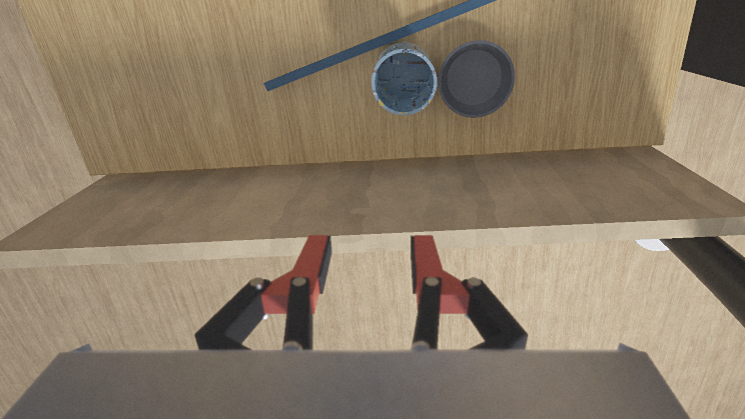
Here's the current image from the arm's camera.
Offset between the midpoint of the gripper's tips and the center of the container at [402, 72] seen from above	2.3 cm
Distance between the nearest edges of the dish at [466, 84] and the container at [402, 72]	0.5 cm
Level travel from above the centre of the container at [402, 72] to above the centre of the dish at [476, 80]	8.0 cm
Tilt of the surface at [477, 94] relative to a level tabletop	0 deg
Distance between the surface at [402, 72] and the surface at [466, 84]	7.4 cm
